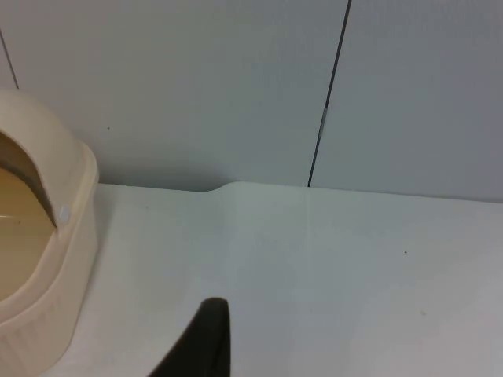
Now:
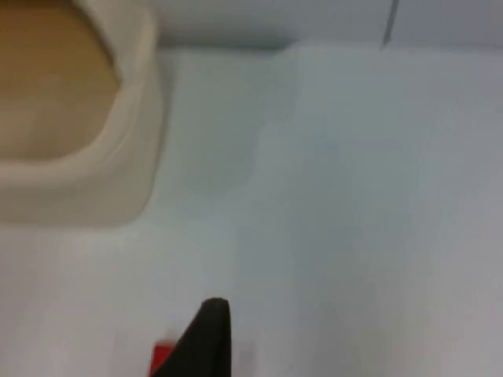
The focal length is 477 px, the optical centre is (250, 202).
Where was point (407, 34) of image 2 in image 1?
[325, 176]
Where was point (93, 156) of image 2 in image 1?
[22, 302]
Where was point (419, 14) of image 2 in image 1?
[333, 161]
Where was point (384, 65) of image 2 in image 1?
[306, 204]
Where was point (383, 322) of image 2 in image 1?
out of view
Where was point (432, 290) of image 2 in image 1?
out of view
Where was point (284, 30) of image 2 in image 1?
[217, 171]
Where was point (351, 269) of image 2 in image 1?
out of view
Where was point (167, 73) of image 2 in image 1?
[104, 209]
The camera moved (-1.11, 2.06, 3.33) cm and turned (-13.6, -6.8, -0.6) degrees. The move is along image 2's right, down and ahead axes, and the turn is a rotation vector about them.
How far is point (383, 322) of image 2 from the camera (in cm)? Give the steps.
Same point in image 1: out of view, so can't triangulate
Estimated depth: about 45.5 cm
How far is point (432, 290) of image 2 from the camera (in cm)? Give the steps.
Same point in image 1: out of view, so can't triangulate
Estimated depth: about 46.9 cm
